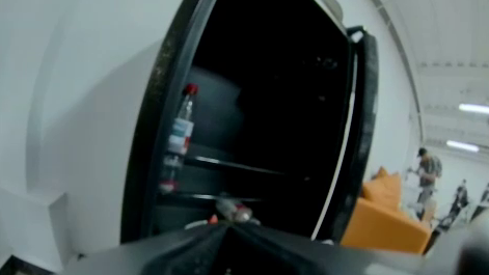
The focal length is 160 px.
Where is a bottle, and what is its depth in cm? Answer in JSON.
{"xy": [183, 126], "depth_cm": 39.9}
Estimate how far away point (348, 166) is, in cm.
27.7
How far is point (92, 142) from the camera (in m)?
0.41
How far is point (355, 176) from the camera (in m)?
0.27
